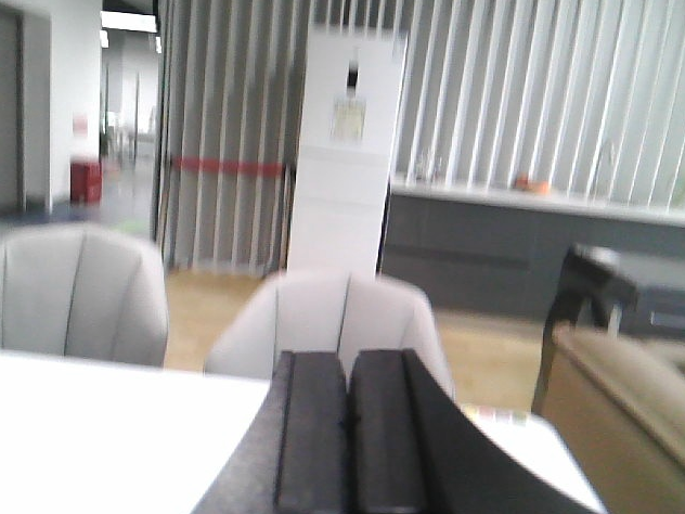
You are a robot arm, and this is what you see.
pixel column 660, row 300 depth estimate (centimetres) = 174.8
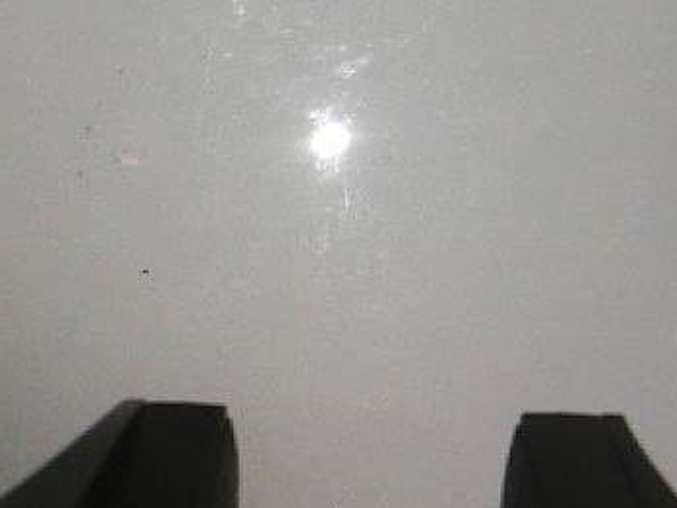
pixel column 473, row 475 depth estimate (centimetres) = 32.2
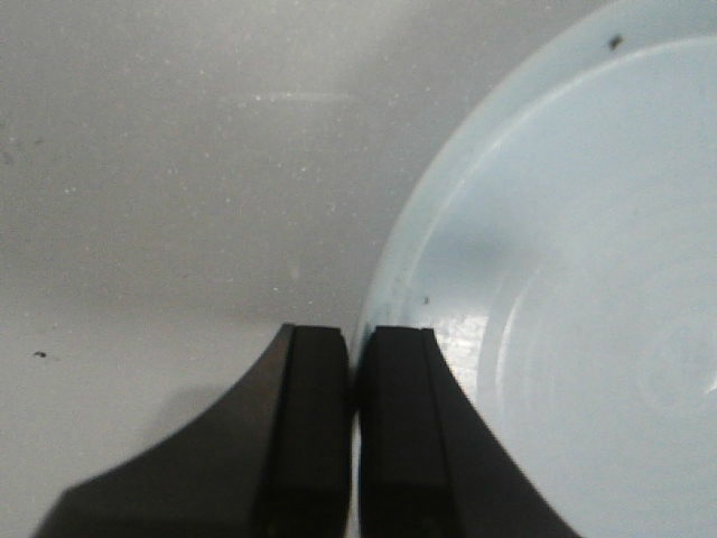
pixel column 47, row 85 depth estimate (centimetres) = 12.3
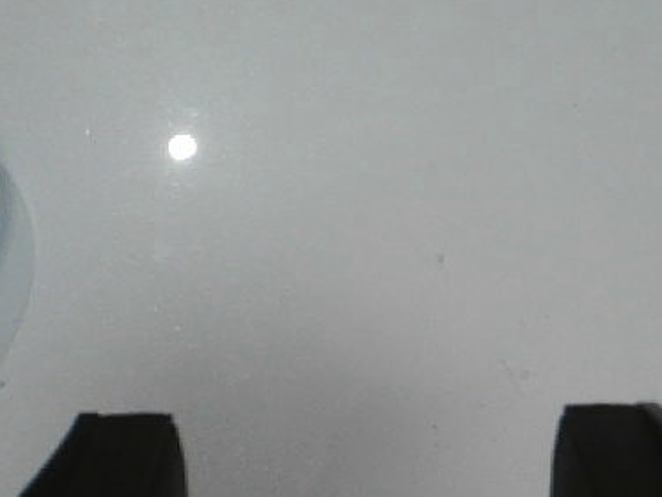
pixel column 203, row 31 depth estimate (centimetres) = 45.5
